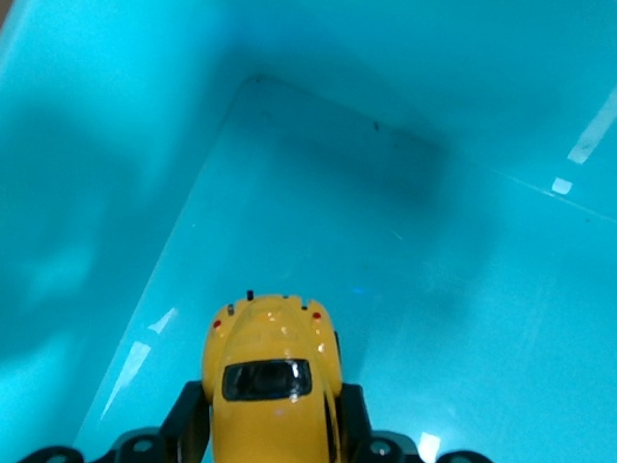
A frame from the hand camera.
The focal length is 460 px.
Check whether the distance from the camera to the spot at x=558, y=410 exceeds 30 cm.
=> nope
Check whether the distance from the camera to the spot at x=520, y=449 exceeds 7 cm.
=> yep
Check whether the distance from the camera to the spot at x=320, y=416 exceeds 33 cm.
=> nope
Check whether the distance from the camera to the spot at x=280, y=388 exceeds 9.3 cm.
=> yep
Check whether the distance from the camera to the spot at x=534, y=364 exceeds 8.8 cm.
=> yep
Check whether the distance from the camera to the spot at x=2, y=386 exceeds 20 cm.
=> nope
